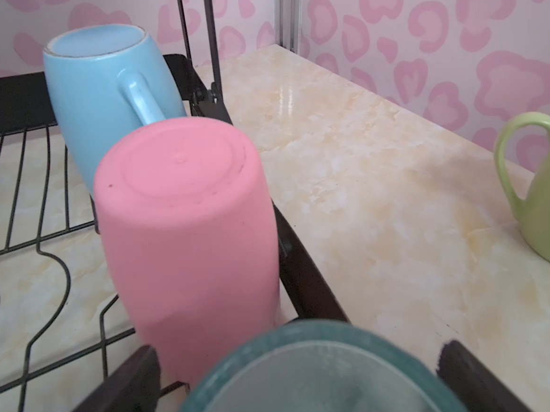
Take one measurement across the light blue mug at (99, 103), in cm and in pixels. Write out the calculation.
Real span ≈ 7.2 cm
Endpoints: (58, 122), (170, 72)
Span in the image = √((170 - 58)² + (122 - 72)²) = 123 px
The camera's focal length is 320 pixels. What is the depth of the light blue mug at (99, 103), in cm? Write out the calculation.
Distance = focal length × real span / span in the image = 320 × 7.2 / 123 = 18.7 cm
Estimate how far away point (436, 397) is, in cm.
5.9
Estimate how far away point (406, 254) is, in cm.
25.1
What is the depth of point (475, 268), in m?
0.244
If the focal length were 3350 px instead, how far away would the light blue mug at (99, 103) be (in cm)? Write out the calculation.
Distance = focal length × real span / span in the image = 3350 × 7.2 / 123 = 196.1 cm
